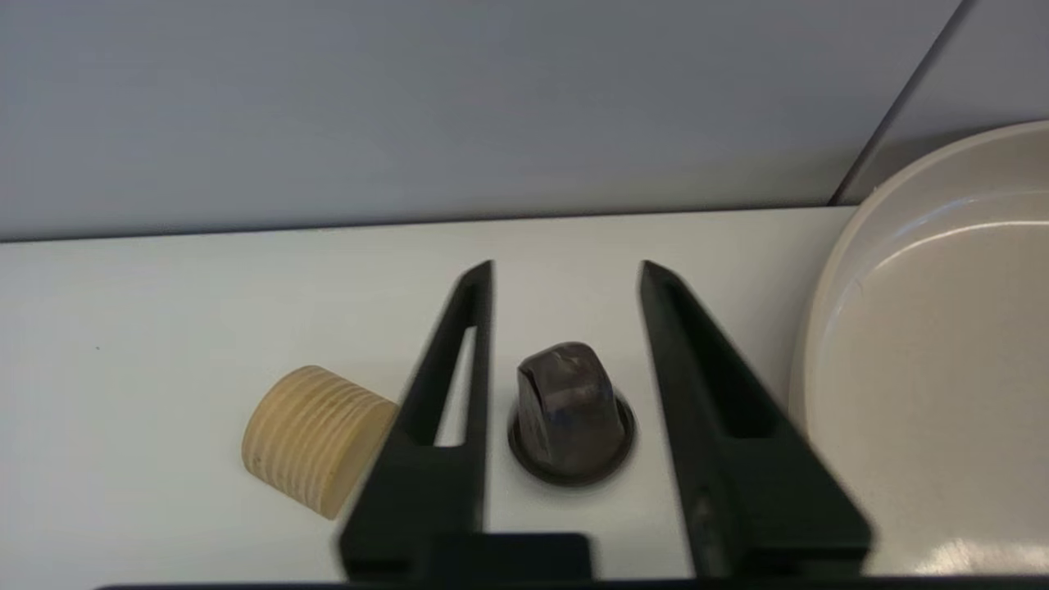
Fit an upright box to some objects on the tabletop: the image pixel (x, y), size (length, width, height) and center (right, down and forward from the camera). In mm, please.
dark metallic knob: [569, 426], [34, 33, 26], [13, 36, 151] mm
ridged wooden cylinder: [312, 436], [35, 34, 19], [-61, 42, 157] mm

